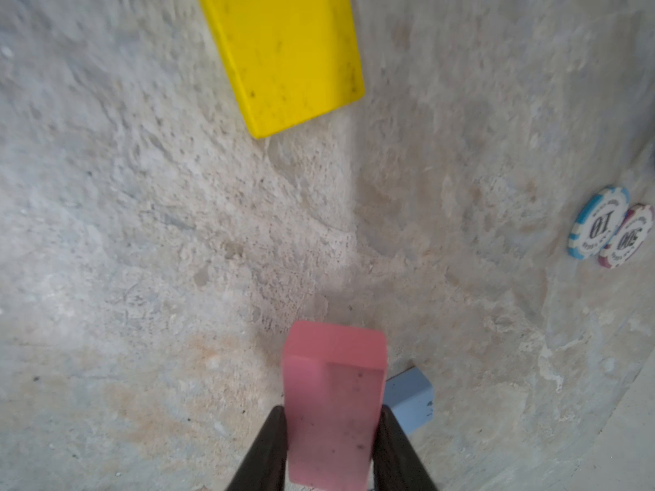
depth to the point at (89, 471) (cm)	10.2
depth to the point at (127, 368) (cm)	9.3
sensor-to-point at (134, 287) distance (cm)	8.4
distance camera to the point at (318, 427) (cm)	8.0
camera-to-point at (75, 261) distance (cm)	7.7
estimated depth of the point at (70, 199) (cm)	7.2
